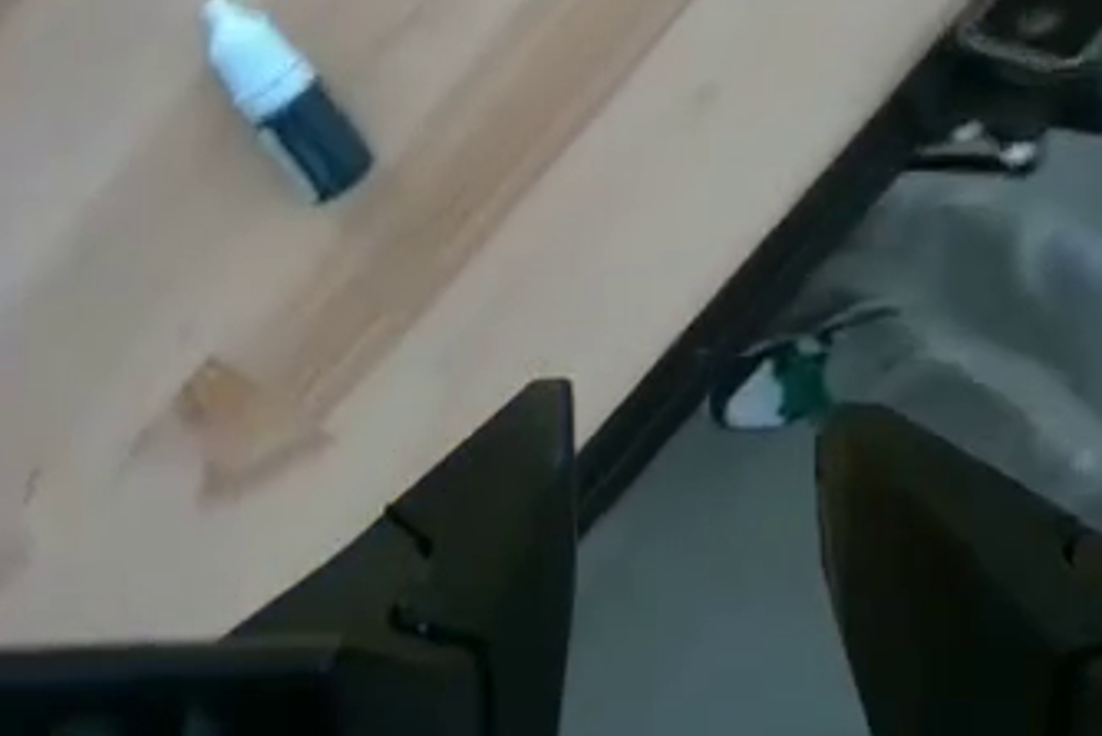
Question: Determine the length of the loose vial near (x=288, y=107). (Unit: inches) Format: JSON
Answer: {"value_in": 1.9}

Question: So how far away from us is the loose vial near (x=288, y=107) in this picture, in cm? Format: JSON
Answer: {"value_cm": 22.9}

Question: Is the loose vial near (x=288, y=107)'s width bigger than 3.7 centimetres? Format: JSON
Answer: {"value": false}

